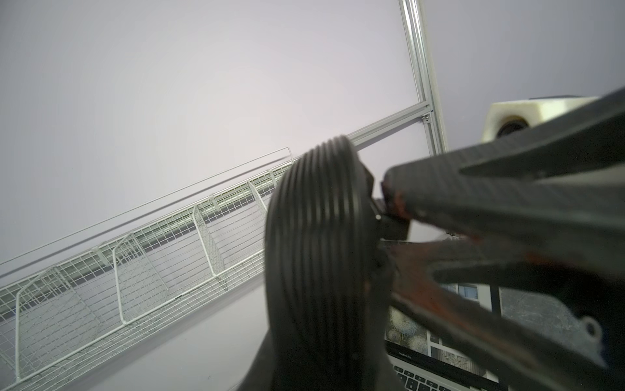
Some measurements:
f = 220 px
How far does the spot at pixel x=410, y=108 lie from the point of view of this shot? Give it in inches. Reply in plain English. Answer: The spot at pixel x=410, y=108 lies at roughly 24.4 inches from the camera.
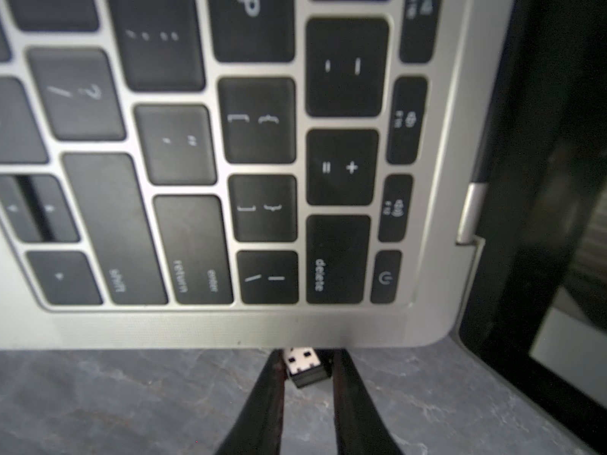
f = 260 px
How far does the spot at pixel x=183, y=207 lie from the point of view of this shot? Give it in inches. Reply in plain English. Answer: The spot at pixel x=183, y=207 lies at roughly 2.5 inches from the camera.
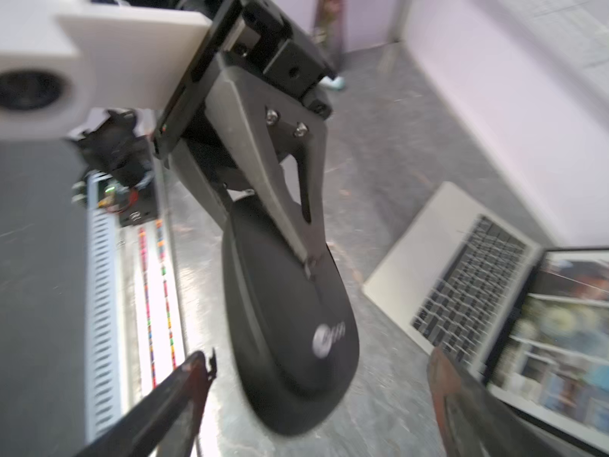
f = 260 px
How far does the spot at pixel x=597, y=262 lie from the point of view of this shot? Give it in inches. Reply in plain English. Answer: The spot at pixel x=597, y=262 lies at roughly 15.7 inches from the camera.
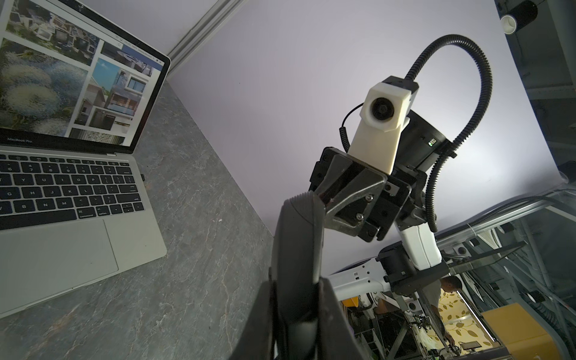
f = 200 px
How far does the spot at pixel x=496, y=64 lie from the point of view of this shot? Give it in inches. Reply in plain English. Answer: The spot at pixel x=496, y=64 lies at roughly 23.7 inches from the camera.
